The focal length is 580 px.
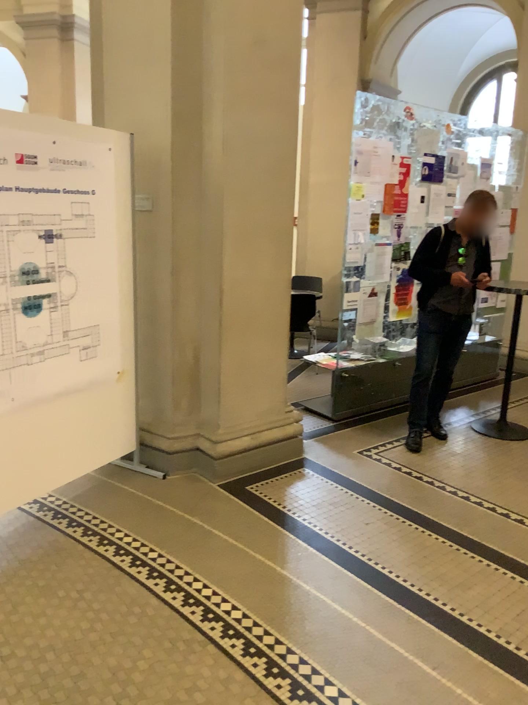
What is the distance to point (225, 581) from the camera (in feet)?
8.22

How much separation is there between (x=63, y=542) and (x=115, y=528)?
0.82 ft

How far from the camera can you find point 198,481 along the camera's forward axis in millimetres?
3420

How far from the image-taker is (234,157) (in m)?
3.20

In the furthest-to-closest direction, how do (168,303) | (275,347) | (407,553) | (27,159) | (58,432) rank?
1. (275,347)
2. (168,303)
3. (58,432)
4. (407,553)
5. (27,159)

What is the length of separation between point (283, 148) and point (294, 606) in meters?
2.41

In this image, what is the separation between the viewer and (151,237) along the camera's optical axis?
3395mm

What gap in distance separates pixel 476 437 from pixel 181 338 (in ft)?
7.64

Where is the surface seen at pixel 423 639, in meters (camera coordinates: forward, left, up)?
(2.20, -0.60, -1.09)

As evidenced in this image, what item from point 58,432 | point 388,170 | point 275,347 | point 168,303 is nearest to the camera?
point 58,432

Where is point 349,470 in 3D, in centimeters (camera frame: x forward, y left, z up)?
(366, -53, -76)

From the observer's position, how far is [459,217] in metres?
4.05

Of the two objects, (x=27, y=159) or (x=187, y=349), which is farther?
(x=187, y=349)

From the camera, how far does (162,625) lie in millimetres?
2230

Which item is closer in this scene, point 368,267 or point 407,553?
point 407,553

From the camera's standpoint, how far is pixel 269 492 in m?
3.34

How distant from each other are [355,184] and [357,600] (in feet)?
9.48

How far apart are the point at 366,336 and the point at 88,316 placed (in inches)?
91.3

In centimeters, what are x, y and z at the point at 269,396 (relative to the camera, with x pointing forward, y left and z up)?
(373, -3, -29)

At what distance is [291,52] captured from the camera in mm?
3283

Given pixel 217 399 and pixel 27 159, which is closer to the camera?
pixel 27 159

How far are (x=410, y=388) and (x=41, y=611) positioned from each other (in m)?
3.20

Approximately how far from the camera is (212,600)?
237 centimetres
